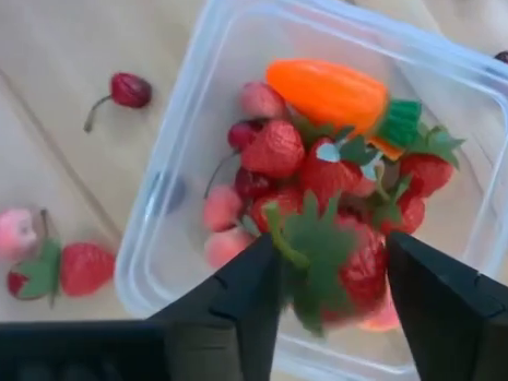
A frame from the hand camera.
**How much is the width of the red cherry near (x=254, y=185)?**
Roughly 1.5 cm

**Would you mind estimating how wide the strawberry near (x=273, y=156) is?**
Roughly 2.7 cm

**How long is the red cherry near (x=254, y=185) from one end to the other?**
Roughly 2.1 cm

